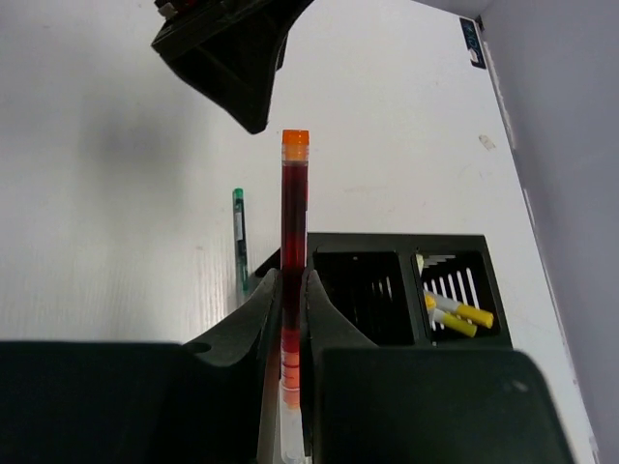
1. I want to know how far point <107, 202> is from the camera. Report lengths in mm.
Around 362 millimetres.
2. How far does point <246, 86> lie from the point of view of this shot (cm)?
Approximately 22.9 centimetres.
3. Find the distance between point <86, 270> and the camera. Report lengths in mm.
338 millimetres.
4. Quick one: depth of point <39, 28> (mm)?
It's about 390 millimetres away.
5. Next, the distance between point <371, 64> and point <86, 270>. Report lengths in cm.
Close to 46.7 centimetres.
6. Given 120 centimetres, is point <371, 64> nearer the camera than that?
Yes
